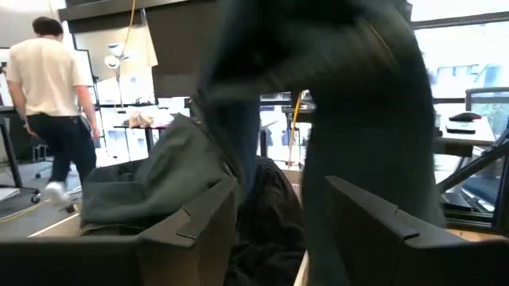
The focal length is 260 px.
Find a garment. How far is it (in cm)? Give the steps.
Position in the image: (43, 64)
Opposite edges: (46, 38), (46, 114)
Size in the image = 114 − 38 = 76 px
Physical size ≈ 57.4 cm
Depth = focal length × physical size ÷ size in the image = 260 × 57.4 ÷ 76 = 196.4 cm
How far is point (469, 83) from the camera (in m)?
2.851
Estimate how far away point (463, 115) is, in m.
1.141
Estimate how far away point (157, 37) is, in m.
3.577
